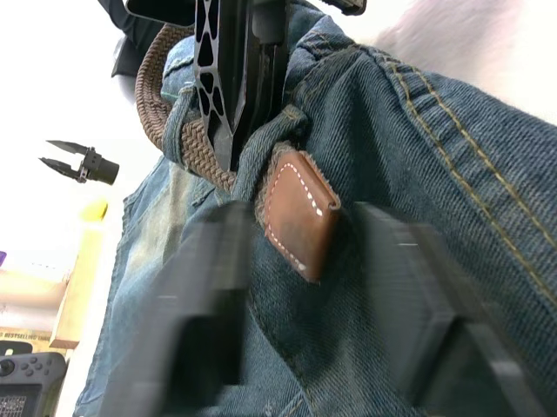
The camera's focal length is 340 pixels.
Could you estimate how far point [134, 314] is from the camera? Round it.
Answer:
32 centimeters
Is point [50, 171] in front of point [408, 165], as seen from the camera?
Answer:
no
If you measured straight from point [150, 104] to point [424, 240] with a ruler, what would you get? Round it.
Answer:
18 centimeters
